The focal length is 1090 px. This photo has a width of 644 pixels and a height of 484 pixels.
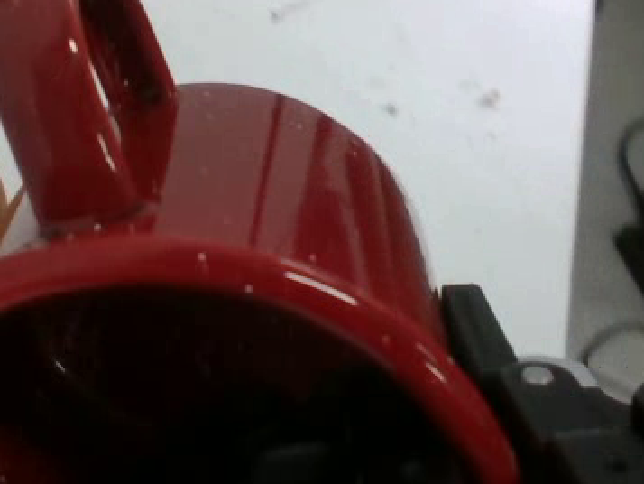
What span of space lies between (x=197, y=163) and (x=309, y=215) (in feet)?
0.069

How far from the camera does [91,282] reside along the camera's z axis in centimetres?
12.3

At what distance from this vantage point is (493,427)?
5.32 inches

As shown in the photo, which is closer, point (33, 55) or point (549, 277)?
point (33, 55)

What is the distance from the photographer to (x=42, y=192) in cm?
13.6

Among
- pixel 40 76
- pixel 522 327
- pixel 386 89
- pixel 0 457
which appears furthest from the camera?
pixel 386 89

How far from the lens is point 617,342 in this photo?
1.103 metres

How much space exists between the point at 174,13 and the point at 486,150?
0.153 m

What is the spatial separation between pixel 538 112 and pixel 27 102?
39.5 cm

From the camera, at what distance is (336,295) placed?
12.7 cm

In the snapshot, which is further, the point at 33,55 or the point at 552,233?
the point at 552,233

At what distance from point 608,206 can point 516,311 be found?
77.2cm

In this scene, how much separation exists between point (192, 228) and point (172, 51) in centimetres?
36.4

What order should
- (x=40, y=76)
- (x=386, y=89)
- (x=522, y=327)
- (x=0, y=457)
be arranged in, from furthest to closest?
(x=386, y=89)
(x=522, y=327)
(x=0, y=457)
(x=40, y=76)

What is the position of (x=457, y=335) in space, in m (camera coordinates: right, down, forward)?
(0.021, 0.014, 0.169)

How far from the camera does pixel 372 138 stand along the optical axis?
18.84 inches

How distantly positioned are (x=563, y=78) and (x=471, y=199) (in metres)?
0.088

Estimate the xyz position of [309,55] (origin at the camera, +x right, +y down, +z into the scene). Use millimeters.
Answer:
(-6, -85, 495)

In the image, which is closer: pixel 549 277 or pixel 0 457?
pixel 0 457

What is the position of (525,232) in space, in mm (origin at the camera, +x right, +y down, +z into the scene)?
(86, -4, 469)

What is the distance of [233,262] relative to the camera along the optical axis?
0.124 m

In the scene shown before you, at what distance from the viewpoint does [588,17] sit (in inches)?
21.39

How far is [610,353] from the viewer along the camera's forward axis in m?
1.095
